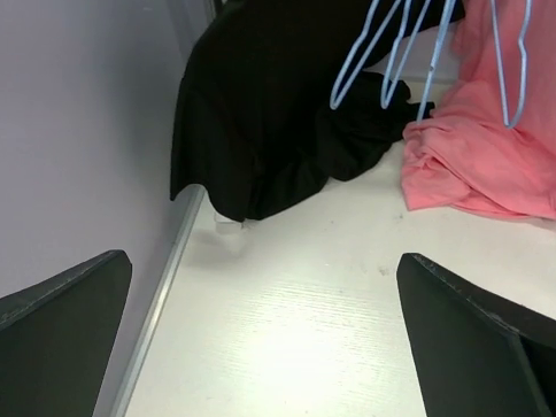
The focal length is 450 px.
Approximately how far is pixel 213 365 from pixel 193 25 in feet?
1.514

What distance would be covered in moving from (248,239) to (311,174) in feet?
0.434

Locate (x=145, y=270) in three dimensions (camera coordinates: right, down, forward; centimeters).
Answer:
(-17.2, 8.0, 58.1)

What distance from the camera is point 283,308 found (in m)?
0.565

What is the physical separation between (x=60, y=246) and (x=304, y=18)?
0.330 metres

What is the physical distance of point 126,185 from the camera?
0.514 metres

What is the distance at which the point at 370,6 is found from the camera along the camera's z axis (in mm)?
494

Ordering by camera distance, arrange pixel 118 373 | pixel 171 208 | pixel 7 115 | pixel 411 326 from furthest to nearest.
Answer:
pixel 171 208 > pixel 118 373 > pixel 7 115 > pixel 411 326

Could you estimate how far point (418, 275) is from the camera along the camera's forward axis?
0.128 m

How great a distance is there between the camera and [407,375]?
50.3cm

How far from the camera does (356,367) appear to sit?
515mm

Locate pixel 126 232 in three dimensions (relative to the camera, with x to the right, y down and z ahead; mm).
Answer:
(-177, 28, 525)

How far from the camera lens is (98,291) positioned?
12.5 centimetres

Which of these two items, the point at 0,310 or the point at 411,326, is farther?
the point at 411,326

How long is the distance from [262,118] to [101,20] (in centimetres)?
19.5

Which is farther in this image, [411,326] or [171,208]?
[171,208]

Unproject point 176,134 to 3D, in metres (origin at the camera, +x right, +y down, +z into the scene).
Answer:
(-0.104, -0.075, 0.461)

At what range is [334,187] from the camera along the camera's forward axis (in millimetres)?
662

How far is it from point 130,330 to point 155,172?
0.200m

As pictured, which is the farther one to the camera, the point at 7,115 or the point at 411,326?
the point at 7,115

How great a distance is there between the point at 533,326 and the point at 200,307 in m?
0.525

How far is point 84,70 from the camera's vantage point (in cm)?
41.5

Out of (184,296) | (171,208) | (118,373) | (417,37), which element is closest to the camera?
(118,373)
